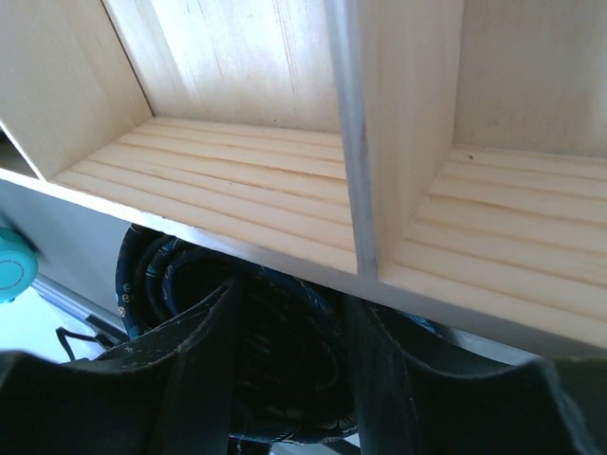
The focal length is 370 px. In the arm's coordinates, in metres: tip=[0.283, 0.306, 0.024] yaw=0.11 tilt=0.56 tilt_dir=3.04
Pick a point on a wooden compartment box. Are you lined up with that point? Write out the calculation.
Wooden compartment box: at (401, 154)
Going straight down, the gripper lands at: (306, 265)
Offset right in the picture ~ 0.039 m
Offset up in the picture ~ 0.086 m
Picture right, in the arm's axes = (cos(yaw), sin(yaw)) = (cos(0.11), sin(0.11)) = (0.994, 0.110)
Picture up, in the arm's axes = (-sin(yaw), cos(yaw)) = (-0.110, 0.994)
Move = offset right * picture right + offset up * picture up = 0.039 * (0.994, 0.110) + 0.086 * (-0.110, 0.994) = (0.029, 0.090) m
New position = tip + move = (0.283, 0.306) + (0.029, 0.090) = (0.312, 0.396) m
Distance to move = sqrt(0.029**2 + 0.090**2) = 0.095 m
Lined up (within 0.02 m)? 0.095 >= 0.02, so no
